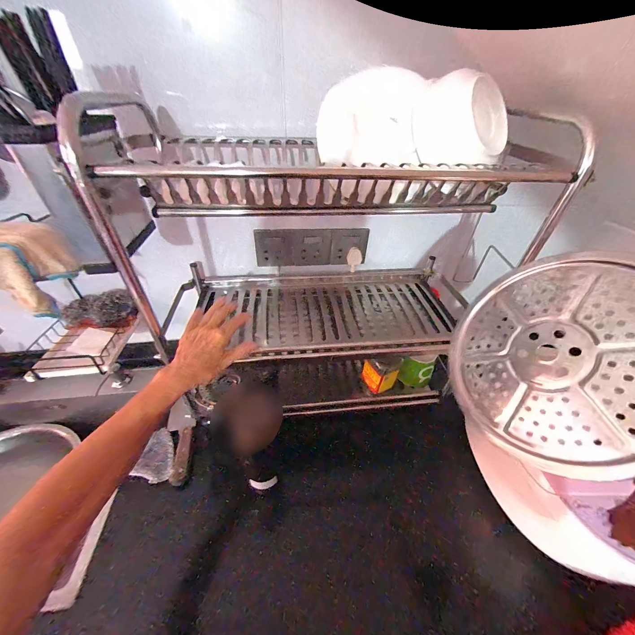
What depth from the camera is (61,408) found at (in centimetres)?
70.5

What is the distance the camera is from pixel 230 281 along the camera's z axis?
2.052ft

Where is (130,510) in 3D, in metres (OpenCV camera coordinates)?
(-0.328, 0.339, 0.473)

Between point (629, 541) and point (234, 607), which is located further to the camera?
point (234, 607)

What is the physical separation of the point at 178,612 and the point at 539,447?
526 millimetres

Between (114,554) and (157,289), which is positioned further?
(157,289)

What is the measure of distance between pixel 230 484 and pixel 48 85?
627 millimetres

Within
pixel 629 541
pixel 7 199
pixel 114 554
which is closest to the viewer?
pixel 629 541

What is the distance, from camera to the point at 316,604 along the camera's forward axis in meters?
0.42

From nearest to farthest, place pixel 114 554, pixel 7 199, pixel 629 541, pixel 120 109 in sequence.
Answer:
pixel 629 541 < pixel 120 109 < pixel 114 554 < pixel 7 199

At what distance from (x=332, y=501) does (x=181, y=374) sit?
0.39 m

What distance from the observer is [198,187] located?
36.2cm

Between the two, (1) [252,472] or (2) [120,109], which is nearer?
(2) [120,109]

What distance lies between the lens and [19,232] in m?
0.46

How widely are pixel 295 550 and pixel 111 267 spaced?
0.54m

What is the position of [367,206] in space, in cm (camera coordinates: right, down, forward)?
(7.9, -17.4, 42.1)

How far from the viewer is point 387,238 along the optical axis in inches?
25.59

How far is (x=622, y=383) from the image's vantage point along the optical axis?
239mm

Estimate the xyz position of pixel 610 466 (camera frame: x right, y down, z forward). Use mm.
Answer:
(251, 127, 230)

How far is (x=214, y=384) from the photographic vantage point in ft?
1.81

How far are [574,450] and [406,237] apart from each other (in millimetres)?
518

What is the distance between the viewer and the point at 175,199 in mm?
383

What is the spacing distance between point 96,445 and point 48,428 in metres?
0.68
